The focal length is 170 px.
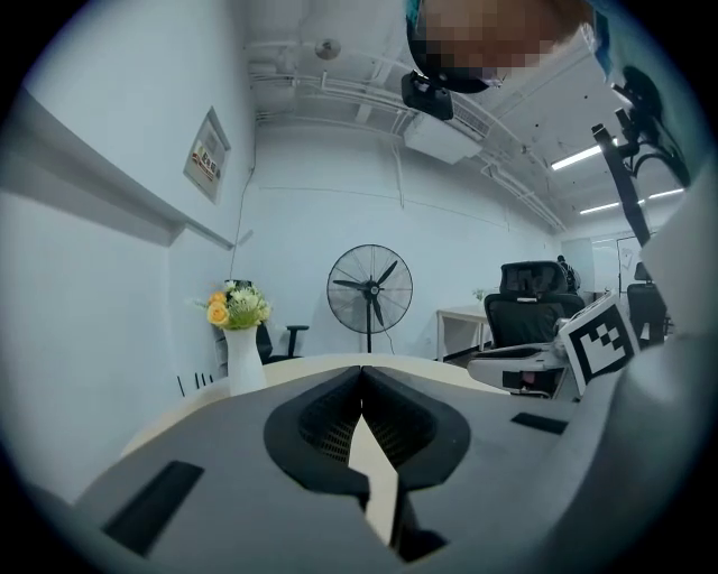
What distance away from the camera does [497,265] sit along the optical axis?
2.604 m

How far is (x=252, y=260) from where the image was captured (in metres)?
1.522

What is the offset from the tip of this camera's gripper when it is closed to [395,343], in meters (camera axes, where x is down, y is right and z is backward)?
(0.667, 0.430, -1.832)

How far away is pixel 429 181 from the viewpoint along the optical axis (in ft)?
7.252

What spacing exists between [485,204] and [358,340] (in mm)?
3293

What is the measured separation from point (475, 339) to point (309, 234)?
2.904 meters

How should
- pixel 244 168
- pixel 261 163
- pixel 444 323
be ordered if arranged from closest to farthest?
pixel 244 168 → pixel 261 163 → pixel 444 323

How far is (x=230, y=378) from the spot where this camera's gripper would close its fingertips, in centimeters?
40.5

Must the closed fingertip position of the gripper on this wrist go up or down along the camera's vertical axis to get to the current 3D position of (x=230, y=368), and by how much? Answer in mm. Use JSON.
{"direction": "down", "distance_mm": 143}

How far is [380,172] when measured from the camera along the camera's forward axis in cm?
197.5

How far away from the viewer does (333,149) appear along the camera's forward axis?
5.858ft

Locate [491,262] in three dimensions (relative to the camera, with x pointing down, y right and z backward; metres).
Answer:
(-0.371, 2.360, -2.545)

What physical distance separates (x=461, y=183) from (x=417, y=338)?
105.51 inches

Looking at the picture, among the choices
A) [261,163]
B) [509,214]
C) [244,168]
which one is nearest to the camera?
[244,168]

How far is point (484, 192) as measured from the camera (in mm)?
2612

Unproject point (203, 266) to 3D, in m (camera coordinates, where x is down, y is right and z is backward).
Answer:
(-0.124, -1.094, -0.944)

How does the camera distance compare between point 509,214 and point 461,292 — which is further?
point 509,214

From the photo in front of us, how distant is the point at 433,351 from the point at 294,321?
5.987 ft

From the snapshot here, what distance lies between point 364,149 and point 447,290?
2235 mm

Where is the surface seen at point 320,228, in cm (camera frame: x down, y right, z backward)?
(-59.6, -41.2, -173.4)

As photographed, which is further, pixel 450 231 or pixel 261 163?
pixel 450 231

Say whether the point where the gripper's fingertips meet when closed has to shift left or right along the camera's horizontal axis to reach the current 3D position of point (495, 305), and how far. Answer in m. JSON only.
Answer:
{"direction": "right", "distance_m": 0.760}

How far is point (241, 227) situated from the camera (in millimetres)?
1449

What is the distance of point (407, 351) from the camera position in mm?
1992

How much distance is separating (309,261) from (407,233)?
1252 millimetres

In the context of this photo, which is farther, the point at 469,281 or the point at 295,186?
the point at 469,281

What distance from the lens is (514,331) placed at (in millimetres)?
719
